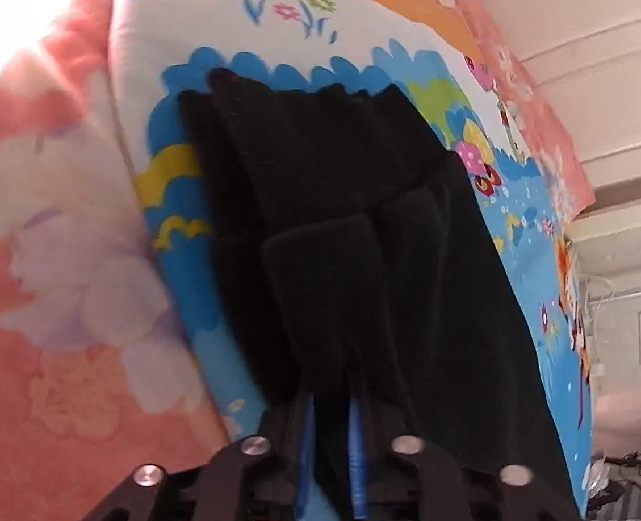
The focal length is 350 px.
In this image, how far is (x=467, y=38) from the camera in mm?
475

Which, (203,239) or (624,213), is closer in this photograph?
(203,239)

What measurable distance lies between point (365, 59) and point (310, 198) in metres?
0.16

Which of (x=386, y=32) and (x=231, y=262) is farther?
(x=386, y=32)

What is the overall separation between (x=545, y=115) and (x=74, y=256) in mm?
808

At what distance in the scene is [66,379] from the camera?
0.283 ft

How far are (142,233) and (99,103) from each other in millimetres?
62

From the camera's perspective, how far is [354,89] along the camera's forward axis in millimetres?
216

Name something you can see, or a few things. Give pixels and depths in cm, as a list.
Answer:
- bright cartoon-printed sheet (280,21): 18.0 cm

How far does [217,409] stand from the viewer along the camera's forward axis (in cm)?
12.1

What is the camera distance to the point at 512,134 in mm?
468

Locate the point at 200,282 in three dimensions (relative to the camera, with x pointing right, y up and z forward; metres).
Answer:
(-0.045, -0.007, 0.125)

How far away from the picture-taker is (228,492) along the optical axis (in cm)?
5.6

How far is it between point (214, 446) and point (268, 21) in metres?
0.22

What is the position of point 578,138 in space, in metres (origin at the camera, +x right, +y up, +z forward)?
(0.657, 0.336, 0.686)

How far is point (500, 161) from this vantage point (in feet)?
1.28

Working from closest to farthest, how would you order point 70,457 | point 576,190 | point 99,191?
point 70,457, point 99,191, point 576,190

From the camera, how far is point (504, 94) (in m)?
0.51
